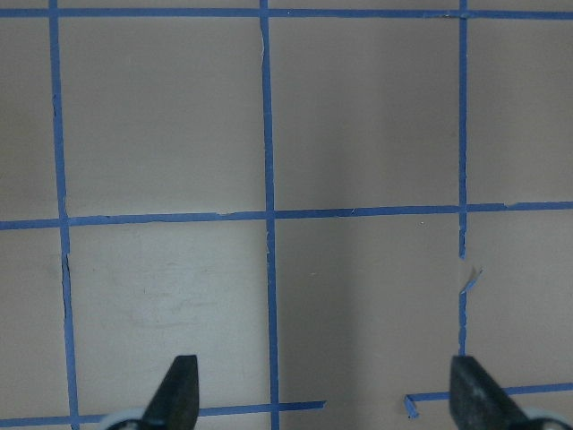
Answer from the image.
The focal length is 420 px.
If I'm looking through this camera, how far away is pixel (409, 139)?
Approximately 508 millimetres.

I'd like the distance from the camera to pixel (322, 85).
Approximately 496 millimetres.

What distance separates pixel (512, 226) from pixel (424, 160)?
Approximately 142 millimetres.

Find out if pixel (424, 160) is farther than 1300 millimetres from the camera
No.

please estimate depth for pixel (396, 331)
Approximately 520 millimetres.

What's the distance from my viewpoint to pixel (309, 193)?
Approximately 502 millimetres.

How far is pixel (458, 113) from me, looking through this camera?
Approximately 511 millimetres.

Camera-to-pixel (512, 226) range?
Approximately 524 millimetres.

